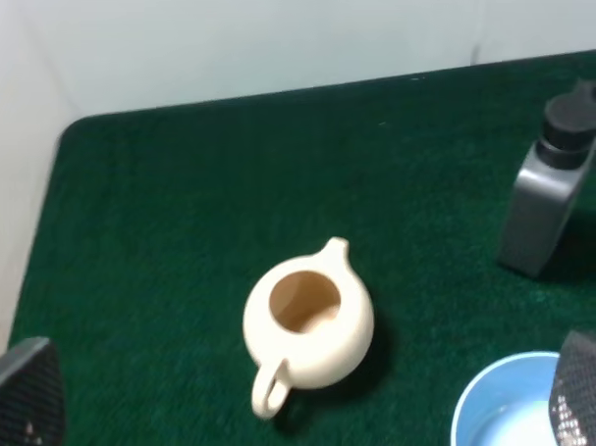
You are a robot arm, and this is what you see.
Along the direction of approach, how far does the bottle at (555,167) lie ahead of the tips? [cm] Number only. 22.2
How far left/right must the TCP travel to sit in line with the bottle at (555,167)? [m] right: 0.149
